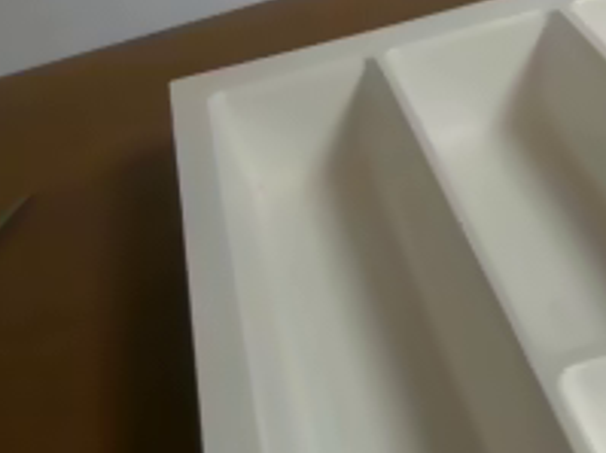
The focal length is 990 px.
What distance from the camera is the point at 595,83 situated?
1.256 feet

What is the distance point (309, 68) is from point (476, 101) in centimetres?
8.2

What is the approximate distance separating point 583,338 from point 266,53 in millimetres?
284

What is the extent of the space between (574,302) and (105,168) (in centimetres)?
24.5

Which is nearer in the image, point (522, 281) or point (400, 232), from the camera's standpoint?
point (522, 281)

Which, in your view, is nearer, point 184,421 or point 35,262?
point 184,421

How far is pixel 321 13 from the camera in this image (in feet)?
1.934

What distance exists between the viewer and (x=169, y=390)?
1.176ft

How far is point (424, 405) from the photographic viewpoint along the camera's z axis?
0.331m

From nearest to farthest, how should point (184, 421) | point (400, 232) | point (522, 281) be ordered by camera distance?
point (184, 421) < point (522, 281) < point (400, 232)

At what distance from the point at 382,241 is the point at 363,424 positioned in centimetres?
9.3

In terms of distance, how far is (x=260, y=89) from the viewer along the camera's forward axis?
1.359 ft

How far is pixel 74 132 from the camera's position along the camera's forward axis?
0.530 m

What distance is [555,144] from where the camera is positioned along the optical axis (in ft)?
1.379

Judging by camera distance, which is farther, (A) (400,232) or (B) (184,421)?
(A) (400,232)

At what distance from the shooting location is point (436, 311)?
0.350 m

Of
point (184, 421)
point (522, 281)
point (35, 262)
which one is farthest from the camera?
point (35, 262)

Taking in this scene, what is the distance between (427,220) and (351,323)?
48 millimetres

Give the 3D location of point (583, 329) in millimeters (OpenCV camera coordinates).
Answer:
(96, 35, 344)

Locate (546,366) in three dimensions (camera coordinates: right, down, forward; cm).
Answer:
(6.3, 3.6, 26.0)

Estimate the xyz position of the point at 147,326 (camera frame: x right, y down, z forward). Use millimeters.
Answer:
(-61, 39, 389)

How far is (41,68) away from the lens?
610 millimetres

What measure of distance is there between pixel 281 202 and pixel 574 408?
0.197 m
